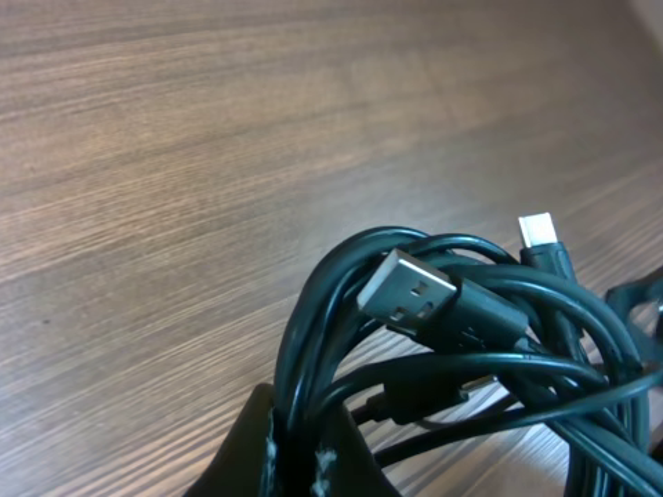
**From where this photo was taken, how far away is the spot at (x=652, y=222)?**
55.0 cm.

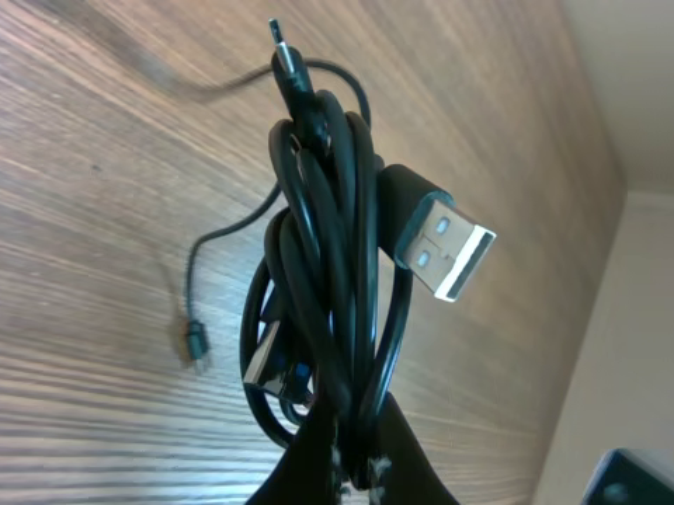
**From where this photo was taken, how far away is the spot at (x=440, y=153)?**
41.8 cm.

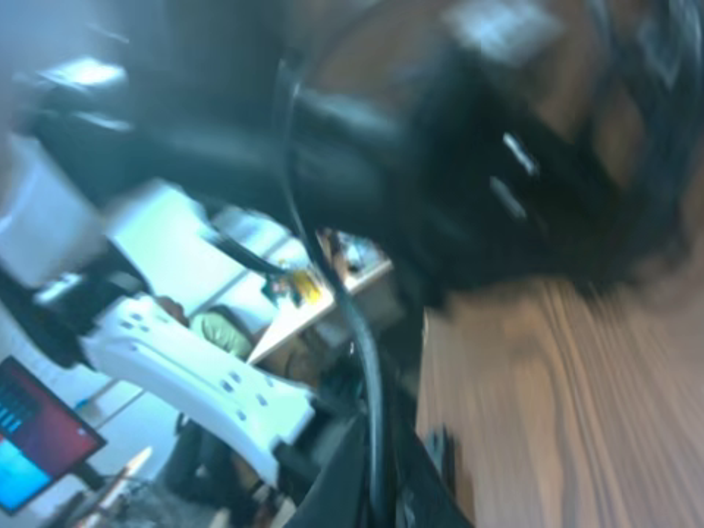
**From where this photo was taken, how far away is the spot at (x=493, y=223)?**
16.4 cm.

